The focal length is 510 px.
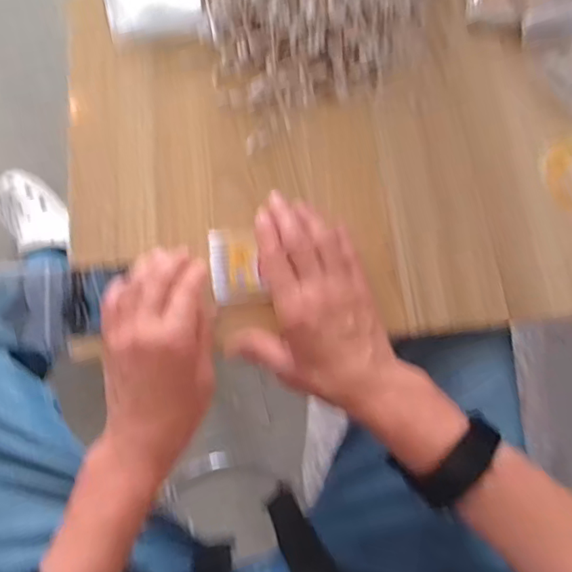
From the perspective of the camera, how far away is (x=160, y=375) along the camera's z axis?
352 mm

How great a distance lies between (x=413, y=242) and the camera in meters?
0.492

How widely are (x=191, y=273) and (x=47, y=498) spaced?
0.221 metres

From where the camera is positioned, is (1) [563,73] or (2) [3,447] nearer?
(2) [3,447]

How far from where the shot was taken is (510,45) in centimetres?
52.8

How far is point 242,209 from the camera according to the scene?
1.524 ft

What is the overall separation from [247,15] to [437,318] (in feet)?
1.104

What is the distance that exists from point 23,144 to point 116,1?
608mm

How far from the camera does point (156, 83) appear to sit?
46.4 cm

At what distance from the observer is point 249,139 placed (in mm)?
475

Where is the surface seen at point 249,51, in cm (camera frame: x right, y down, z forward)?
(-3.5, -23.3, 48.0)

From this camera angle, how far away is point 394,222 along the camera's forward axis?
49.3 centimetres

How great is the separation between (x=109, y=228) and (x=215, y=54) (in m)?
0.203

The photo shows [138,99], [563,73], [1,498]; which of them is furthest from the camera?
[563,73]

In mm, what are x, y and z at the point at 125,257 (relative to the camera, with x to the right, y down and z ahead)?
(-143, -25, 439)

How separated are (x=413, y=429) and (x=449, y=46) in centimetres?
38.5

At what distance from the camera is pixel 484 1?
0.531 meters

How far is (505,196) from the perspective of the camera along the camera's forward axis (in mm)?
514

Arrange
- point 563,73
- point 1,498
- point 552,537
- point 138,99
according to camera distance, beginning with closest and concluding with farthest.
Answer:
1. point 552,537
2. point 1,498
3. point 138,99
4. point 563,73

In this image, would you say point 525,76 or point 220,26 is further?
point 525,76

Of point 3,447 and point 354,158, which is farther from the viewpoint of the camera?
point 354,158

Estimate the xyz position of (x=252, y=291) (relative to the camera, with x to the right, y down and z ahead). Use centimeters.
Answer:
(-3.1, 0.3, 45.3)

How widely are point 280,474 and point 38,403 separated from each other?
54.4 cm
